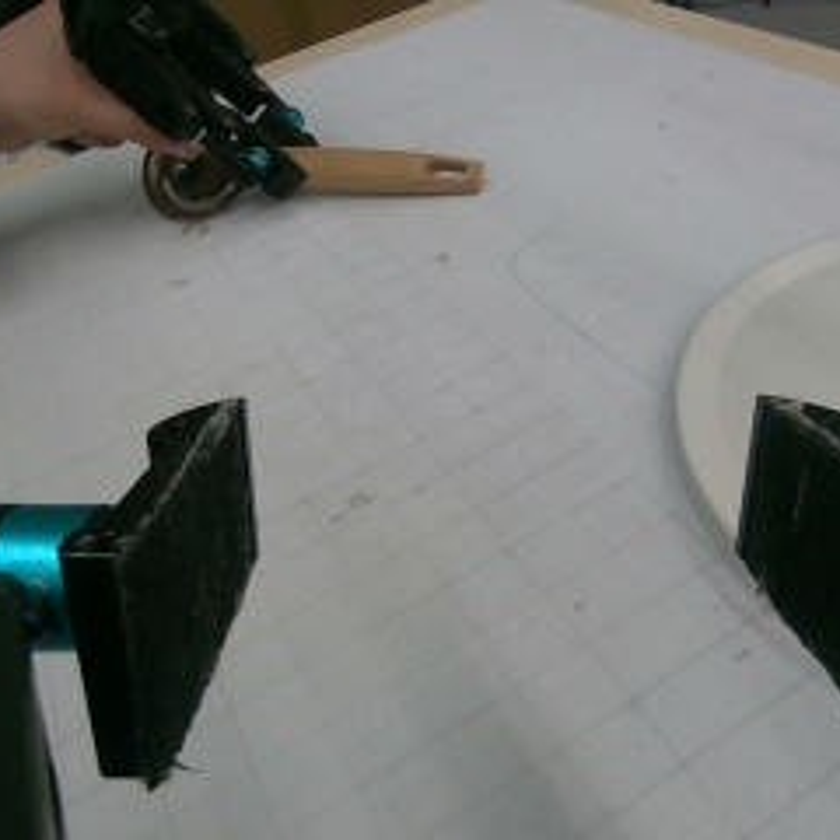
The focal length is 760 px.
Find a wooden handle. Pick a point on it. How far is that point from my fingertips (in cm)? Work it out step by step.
Where the fingertips would meet: pixel (481, 462), depth ≈ 11.2 cm
Wooden handle: pixel (344, 169), depth ≈ 40.9 cm
Forward = object depth − fingertip depth = 40.9 − 11.2 = 29.7 cm
Right of the fingertips ≈ -5.0 cm
Down from the fingertips ≈ -14.0 cm
Total distance = √(forward² + right² + down²) = √(29.7² + (-5.0)² + (-14.0)²) = 33.2 cm
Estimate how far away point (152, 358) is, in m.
0.346
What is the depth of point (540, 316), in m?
0.315
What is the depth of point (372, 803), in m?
0.192
